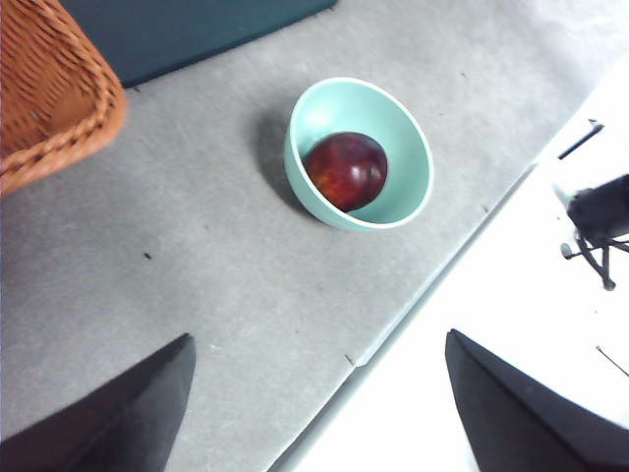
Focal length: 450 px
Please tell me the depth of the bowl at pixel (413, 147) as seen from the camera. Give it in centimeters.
36.3 centimeters
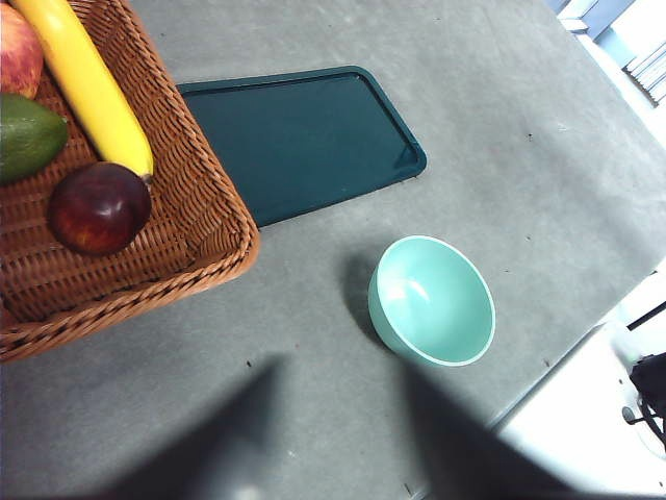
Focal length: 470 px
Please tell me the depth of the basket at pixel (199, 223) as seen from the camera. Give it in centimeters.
37.4 centimeters
